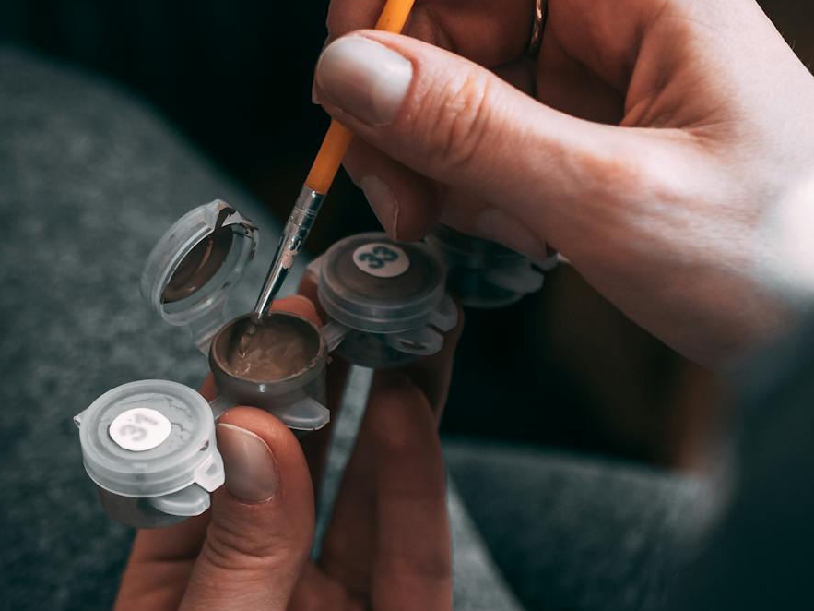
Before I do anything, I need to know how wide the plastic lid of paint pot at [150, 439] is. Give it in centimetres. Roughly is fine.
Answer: 3 cm
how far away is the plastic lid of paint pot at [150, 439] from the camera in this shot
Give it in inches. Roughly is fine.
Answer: 14 in
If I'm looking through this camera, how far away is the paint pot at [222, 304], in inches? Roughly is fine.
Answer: 16 in
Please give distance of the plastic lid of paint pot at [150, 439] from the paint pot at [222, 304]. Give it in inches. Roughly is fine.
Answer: 2 in
